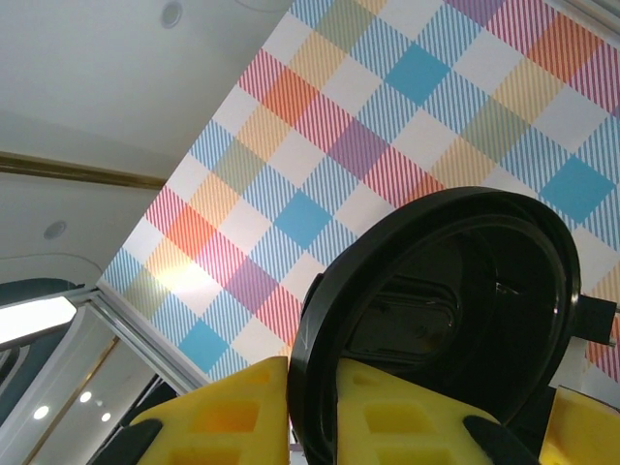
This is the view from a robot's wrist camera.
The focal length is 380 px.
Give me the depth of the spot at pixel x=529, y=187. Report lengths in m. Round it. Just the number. 0.68
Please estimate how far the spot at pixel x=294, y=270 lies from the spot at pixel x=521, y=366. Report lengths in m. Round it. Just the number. 0.66
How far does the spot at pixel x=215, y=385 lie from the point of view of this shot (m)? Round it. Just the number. 0.07
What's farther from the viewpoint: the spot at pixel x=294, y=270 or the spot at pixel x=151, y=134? spot at pixel x=151, y=134
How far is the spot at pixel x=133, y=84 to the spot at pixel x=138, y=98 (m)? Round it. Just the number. 0.11
